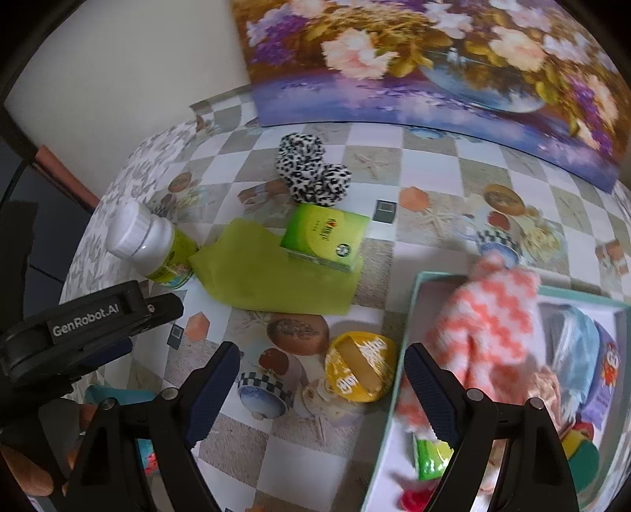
More than 0.065 metres between the camera and the spot at 495,289? (Y/N)
Y.
Are the camera and the spot at 488,167 separated by more than 0.4 metres? (Y/N)
N.
What's the z-distance of the spot at 268,253 from the camera (metres)?
0.223
How far from the camera would you say the spot at 307,388 is (metres)?
0.175
Is the spot at 517,264 in front of the spot at 464,156, as seen from the camera? (Y/N)
Y.
For this image, is the spot at 276,450 less than 0.1 metres away from the camera? (Y/N)
N.
How far from the spot at 488,167 is the spot at 307,388 (metres)?
0.296
